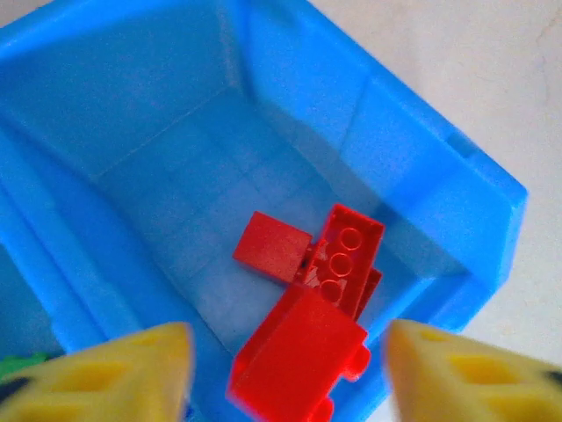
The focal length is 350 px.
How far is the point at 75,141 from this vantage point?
0.207 m

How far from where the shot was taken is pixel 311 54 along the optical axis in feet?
0.569

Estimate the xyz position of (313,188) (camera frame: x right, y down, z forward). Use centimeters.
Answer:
(2.3, -1.6, 24.7)

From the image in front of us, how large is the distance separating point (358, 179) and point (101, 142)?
0.546 feet

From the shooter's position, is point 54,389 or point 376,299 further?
point 376,299

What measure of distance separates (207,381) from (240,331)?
0.254 feet

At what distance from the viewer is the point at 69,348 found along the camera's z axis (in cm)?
11.2

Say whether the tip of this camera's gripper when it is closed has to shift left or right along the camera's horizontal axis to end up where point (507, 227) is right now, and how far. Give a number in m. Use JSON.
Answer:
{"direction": "right", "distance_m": 0.090}

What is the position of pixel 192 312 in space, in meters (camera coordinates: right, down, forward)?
(-0.054, 0.062, 0.210)

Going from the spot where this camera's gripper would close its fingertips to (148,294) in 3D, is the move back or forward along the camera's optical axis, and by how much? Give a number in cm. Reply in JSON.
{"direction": "forward", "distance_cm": 6.3}

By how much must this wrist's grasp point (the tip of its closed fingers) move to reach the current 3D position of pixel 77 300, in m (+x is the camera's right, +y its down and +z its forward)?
(-0.071, -0.004, 0.024)

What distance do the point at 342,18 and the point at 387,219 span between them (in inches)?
7.68

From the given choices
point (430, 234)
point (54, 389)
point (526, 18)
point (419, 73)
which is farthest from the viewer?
point (526, 18)

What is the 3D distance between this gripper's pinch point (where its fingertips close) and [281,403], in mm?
28

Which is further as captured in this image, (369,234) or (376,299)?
(376,299)

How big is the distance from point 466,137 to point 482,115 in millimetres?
167

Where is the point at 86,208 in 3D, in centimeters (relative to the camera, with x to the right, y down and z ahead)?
(-9.8, -0.1, 17.2)

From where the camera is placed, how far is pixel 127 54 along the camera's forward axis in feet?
0.616

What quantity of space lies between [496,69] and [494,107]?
0.126 feet

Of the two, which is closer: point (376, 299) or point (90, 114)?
point (90, 114)

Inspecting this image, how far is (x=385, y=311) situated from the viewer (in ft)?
0.732

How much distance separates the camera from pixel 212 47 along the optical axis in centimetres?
22.5

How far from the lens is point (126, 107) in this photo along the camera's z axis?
0.703ft

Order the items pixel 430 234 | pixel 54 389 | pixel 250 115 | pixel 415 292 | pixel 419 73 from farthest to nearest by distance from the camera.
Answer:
1. pixel 419 73
2. pixel 250 115
3. pixel 415 292
4. pixel 430 234
5. pixel 54 389

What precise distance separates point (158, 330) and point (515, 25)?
0.380 m

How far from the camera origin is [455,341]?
0.249 feet

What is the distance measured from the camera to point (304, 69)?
7.39 inches
